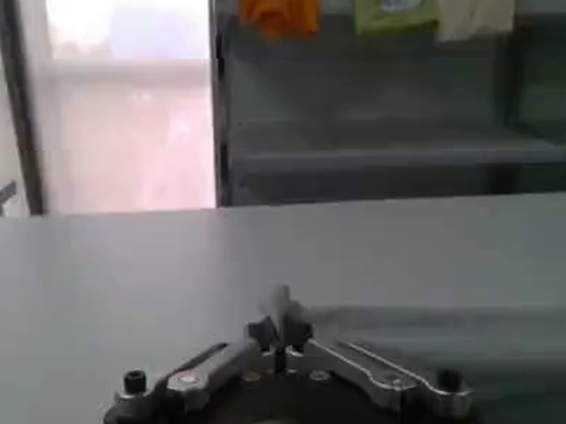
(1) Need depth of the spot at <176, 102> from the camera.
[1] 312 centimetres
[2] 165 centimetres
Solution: 2
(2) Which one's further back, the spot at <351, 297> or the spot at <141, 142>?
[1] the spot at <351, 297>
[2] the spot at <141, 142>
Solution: 2
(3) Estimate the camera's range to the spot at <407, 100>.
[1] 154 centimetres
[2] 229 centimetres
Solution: 1
